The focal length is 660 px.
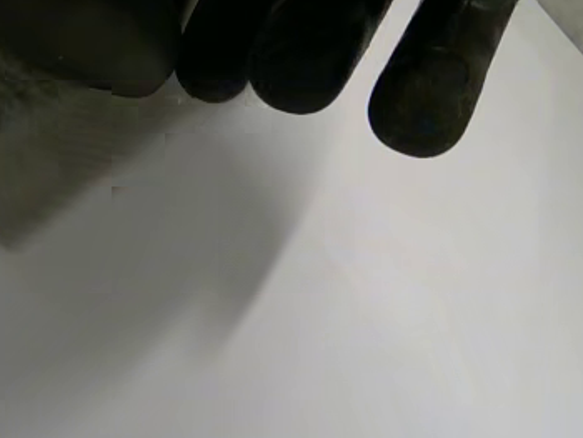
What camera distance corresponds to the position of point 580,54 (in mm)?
644

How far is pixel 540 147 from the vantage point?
1.275 ft

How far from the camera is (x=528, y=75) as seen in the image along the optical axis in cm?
45.4

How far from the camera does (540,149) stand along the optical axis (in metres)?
0.387

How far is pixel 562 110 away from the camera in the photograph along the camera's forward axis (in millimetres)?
469

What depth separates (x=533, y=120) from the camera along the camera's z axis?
40.8 cm

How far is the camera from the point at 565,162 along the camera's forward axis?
1.341ft
